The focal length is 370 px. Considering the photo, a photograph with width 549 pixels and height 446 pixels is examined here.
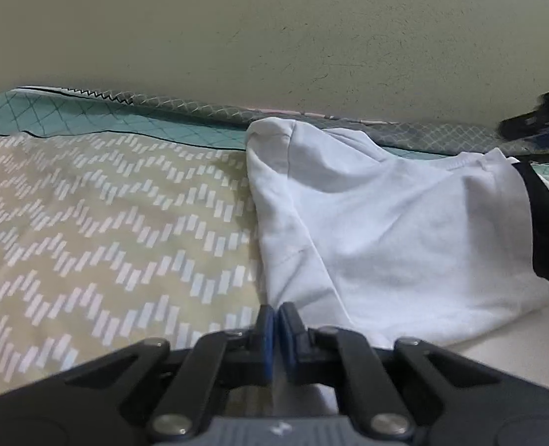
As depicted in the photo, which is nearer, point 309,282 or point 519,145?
point 309,282

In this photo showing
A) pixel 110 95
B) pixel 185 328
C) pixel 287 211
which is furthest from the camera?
pixel 110 95

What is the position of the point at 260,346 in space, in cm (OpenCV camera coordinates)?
(-0.4, 3.5, 10.0)

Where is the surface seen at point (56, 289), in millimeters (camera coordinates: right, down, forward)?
(-118, 35, 172)

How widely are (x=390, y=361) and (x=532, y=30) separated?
18.63 inches

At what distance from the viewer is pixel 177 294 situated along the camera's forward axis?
18.1cm

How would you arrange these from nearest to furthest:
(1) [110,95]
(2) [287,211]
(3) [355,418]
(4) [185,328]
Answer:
(3) [355,418], (4) [185,328], (2) [287,211], (1) [110,95]

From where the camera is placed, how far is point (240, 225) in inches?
9.06

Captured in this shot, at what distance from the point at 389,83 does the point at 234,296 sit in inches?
12.65

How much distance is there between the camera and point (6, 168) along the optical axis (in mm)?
267

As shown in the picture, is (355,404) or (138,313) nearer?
(355,404)

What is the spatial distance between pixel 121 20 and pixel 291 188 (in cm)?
28.4

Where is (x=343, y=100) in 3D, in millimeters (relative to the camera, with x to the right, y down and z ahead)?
(78, -140, 399)

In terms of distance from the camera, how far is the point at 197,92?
1.270 feet

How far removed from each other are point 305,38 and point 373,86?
0.313 feet

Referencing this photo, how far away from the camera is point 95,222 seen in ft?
0.725

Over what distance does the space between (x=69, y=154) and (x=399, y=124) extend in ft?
1.147

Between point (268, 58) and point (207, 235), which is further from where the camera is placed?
point (268, 58)

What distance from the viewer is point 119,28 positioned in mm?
335

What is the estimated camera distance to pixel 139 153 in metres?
0.290

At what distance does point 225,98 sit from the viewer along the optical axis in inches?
15.46

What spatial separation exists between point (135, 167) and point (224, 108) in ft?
0.456

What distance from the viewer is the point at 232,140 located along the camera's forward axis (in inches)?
13.40
